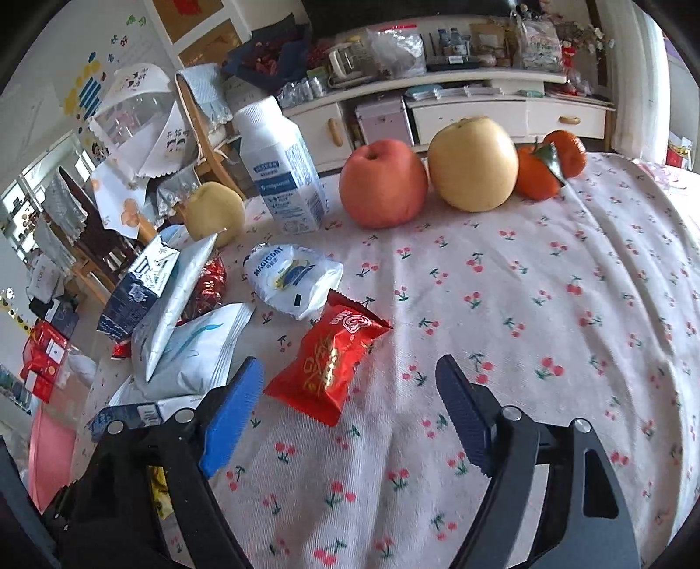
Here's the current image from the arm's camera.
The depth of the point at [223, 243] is 29.4 cm.
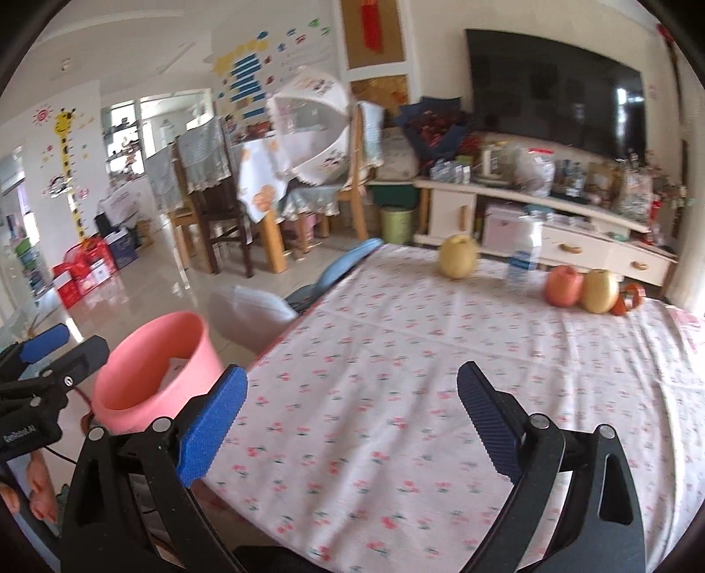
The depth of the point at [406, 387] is 29.7 cm.
